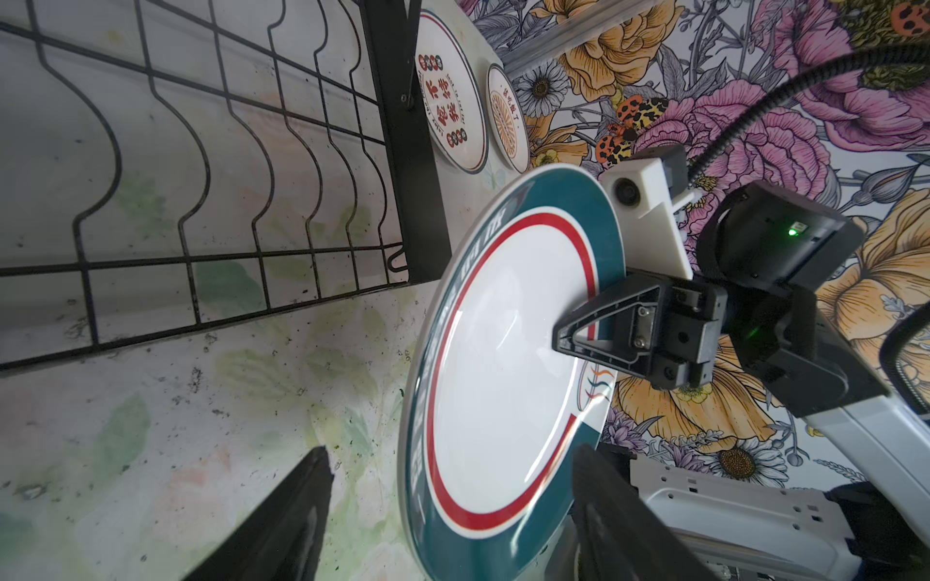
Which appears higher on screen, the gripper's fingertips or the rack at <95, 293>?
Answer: the rack at <95, 293>
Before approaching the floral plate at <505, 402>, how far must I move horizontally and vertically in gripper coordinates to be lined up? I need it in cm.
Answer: 3.0 centimetres to the right; 4.9 centimetres down
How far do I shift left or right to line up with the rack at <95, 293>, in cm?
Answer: 16.3 centimetres to the left
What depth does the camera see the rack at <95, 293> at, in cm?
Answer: ~15.0 centimetres
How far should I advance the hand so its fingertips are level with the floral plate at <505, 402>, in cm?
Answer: ~7.0 centimetres
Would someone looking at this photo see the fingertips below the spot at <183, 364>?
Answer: yes
